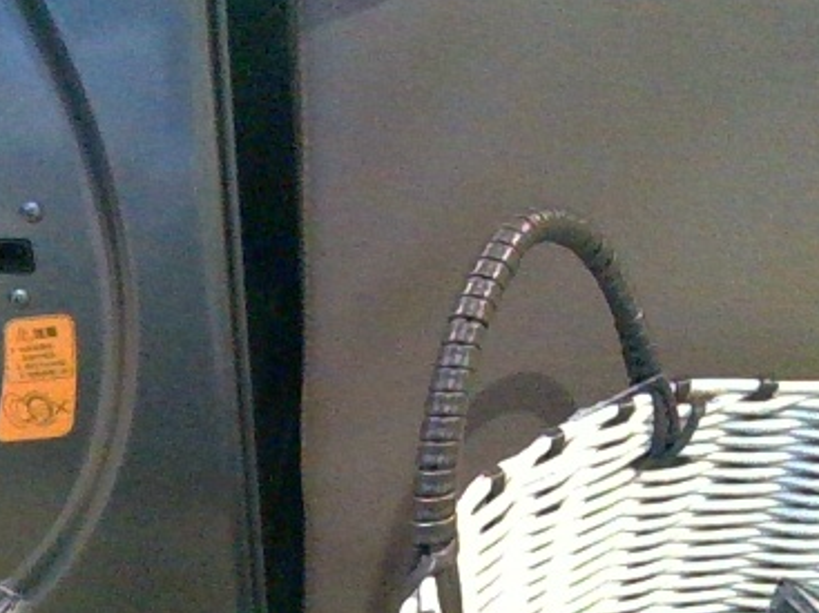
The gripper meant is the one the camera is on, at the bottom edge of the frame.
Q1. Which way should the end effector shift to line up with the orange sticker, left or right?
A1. left

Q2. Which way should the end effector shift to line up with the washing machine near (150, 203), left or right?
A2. left

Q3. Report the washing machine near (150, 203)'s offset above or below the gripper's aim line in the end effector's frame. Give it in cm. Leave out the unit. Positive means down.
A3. 3.0

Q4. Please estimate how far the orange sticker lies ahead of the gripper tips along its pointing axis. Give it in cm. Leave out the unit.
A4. 26.0

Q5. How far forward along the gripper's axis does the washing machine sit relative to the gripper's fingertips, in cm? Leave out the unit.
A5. 25.5

